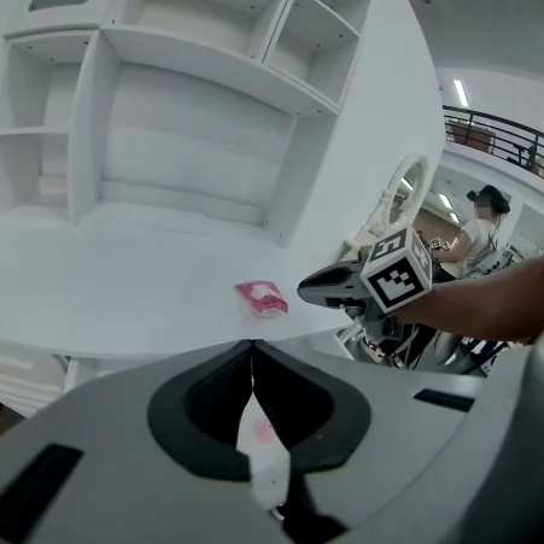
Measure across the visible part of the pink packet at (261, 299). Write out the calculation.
Actual size ≈ 8.6 cm
Edge pixels: (241, 299), (284, 299)
Apparent size = 284 - 241 = 43 px
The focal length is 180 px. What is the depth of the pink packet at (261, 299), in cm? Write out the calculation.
Distance = focal length × actual size / apparent size = 180 × 8.6 / 43 = 36.0 cm
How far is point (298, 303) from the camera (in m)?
0.42
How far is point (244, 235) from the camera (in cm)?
68.8
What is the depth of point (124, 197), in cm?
59.2
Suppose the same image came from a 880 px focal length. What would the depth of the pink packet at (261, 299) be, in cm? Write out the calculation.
Distance = focal length × actual size / apparent size = 880 × 8.6 / 43 = 176.0 cm
